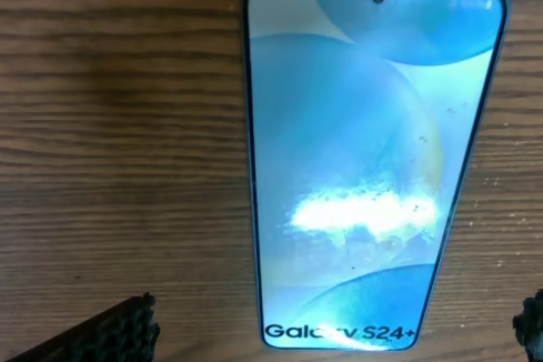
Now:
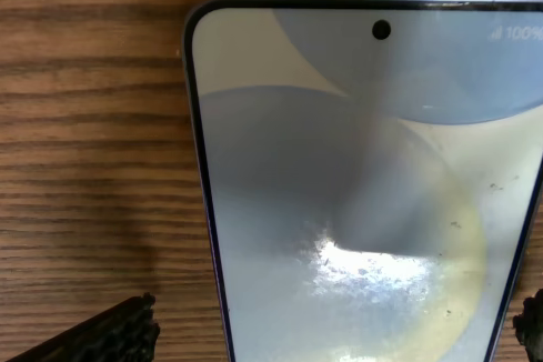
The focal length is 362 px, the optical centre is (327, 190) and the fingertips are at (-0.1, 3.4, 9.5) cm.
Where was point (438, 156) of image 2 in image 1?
[412, 87]
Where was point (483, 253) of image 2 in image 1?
[442, 163]
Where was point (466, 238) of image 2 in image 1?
[430, 150]
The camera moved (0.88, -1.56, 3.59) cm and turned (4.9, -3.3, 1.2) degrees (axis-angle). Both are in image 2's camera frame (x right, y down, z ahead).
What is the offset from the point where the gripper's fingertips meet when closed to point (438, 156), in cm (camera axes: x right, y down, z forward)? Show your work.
Same point in image 1: (412, 87)
Lens distortion: small
Without the rotation = (412, 87) rotated by (-4.9, 3.3, -1.2) degrees = (430, 117)
Disparity in y = 117 - 156 = -39 px
Pixels from centre = 117 - 190 = -73 px
Depth = (focal length × move down - pixels from centre × move ahead) / disparity = (362 × (-1.56) - (-73) × 3.59) / (-39) = (-564.72 - (-262.07)) / (-39) = -302.65 / (-39) = 7.8 cm
Right of the camera = (x - centre x) × depth / focal length = (438 - 327) × 7.8 / 362 = 2.4 cm
Down from the camera = (y - centre y) × depth / focal length = (156 - 190) × 7.8 / 362 = -0.7 cm
From the fingertips = (right, down, depth) - fingertips = (2.4, -0.7, 7.8) - (-0.1, 3.4, 9.5) = (2.5, -4.1, -1.7) cm
Would closing now pinch that exact spot? no
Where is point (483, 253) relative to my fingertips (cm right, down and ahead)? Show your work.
Same point in image 1: (442, 163)
Lens distortion: small
Without the rotation = (442, 163) rotated by (-4.9, 3.3, -1.2) degrees = (465, 191)
Disparity in y = 191 - 253 = -62 px
Pixels from centre = 191 - 190 = 1 px
Depth = (focal length × move down - pixels from centre × move ahead) / disparity = (362 × (-1.56) - 1 × 3.59) / (-62) = (-564.72 - 3.59) / (-62) = -568.31 / (-62) = 9.2 cm
Right of the camera = (x - centre x) × depth / focal length = (483 - 327) × 9.2 / 362 = 4.0 cm
Down from the camera = (y - centre y) × depth / focal length = (253 - 190) × 9.2 / 362 = 1.6 cm
From the fingertips = (right, down, depth) - fingertips = (4.0, 1.6, 9.2) - (-0.1, 3.4, 9.5) = (4.1, -1.8, -0.3) cm
Would closing now pinch that exact spot? maybe
